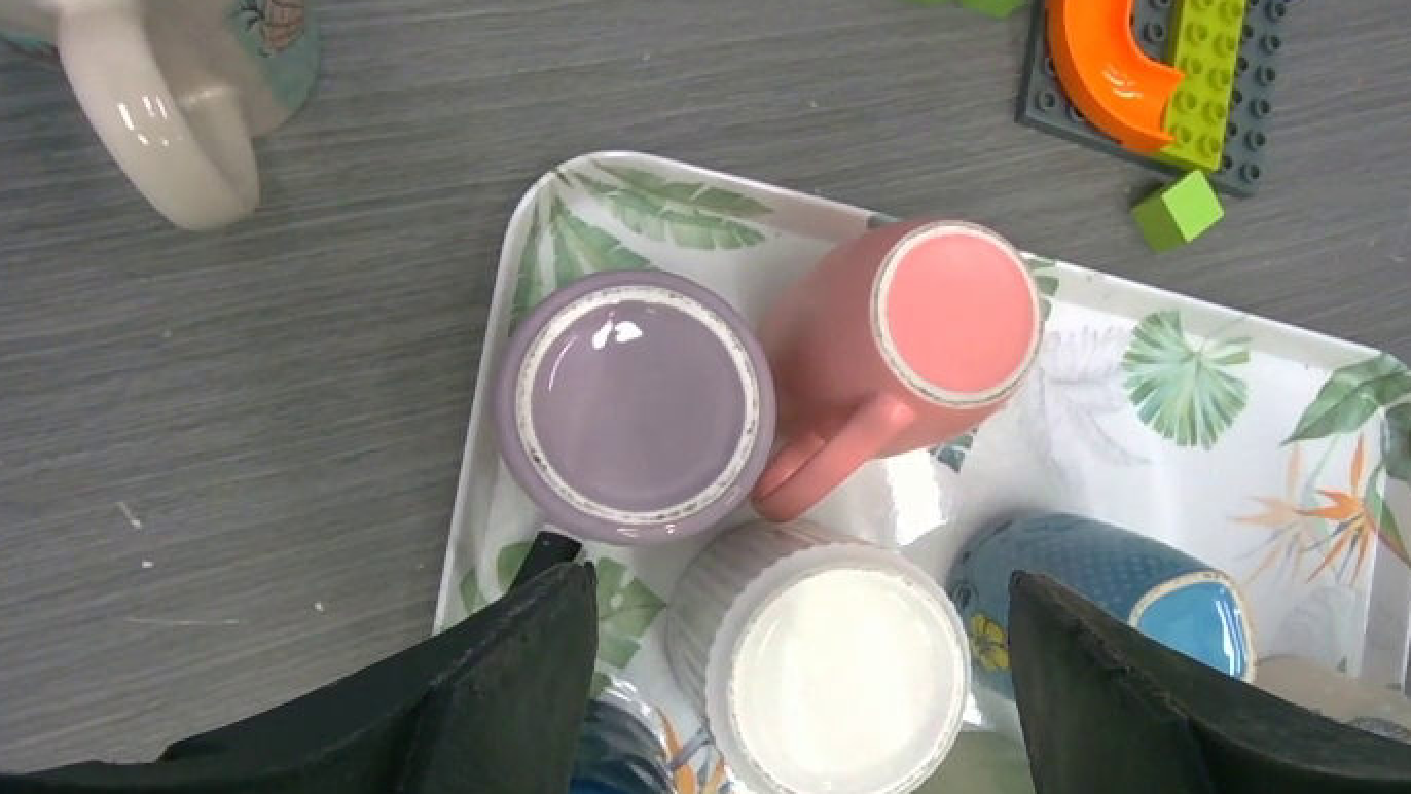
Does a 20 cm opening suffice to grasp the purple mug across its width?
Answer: yes
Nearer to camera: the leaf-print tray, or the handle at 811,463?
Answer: Closer: the handle
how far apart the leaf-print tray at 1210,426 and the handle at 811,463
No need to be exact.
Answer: About 23 cm, straight-line.
